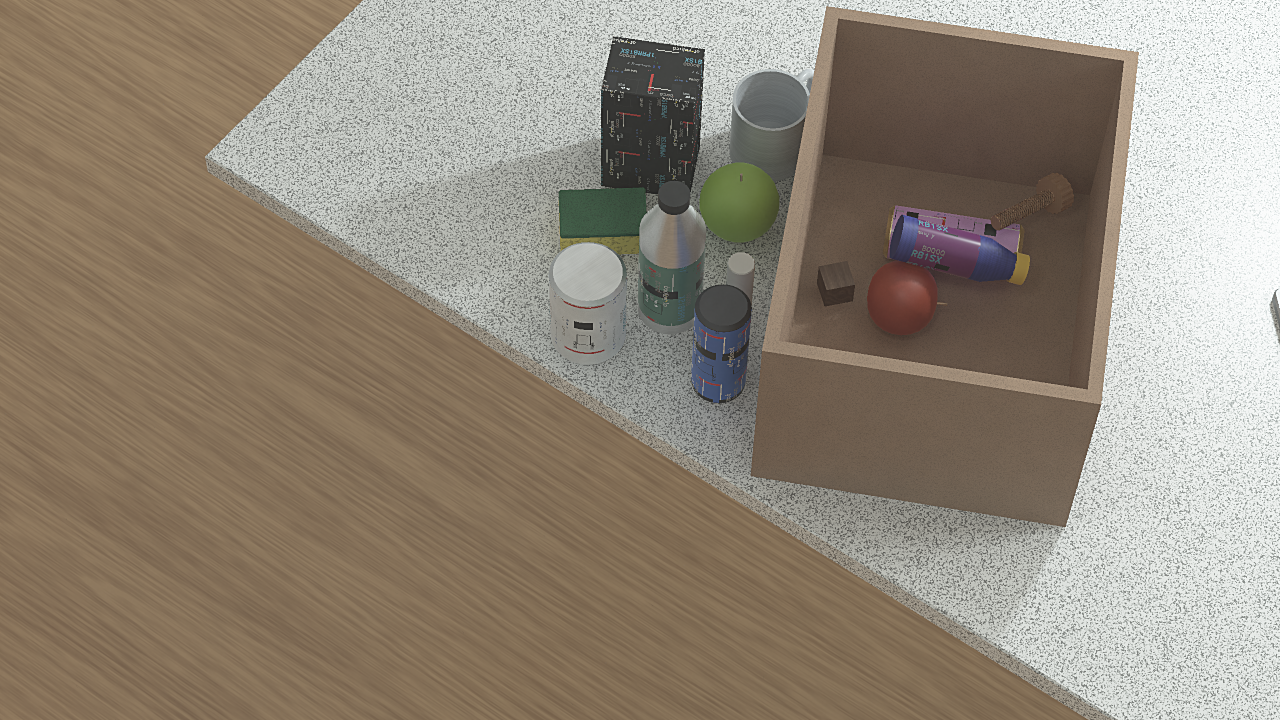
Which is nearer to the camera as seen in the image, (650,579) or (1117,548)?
(1117,548)

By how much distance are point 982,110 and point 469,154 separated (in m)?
0.523

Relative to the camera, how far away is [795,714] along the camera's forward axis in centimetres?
328.9

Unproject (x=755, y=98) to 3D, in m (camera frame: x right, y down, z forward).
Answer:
(0.117, -0.266, 2.827)

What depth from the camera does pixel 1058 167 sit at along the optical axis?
279.0 cm

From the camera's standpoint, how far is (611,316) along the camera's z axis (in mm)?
2642

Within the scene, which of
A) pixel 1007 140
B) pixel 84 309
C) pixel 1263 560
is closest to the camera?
pixel 1263 560

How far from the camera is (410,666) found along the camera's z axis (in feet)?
10.880

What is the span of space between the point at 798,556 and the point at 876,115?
796mm

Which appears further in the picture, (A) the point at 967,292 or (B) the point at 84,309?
(B) the point at 84,309

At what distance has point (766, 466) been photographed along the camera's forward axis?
2619mm

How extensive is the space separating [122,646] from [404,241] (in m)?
0.810

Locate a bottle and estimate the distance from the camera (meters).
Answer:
[671, 261], 2.619 meters

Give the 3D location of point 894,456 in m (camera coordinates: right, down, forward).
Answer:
(0.235, 0.089, 2.563)

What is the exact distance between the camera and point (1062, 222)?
280.0cm

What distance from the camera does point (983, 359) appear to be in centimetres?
271.0

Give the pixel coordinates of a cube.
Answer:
(835, 283)

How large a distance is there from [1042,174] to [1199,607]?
49.0 centimetres

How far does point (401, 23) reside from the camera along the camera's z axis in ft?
9.616
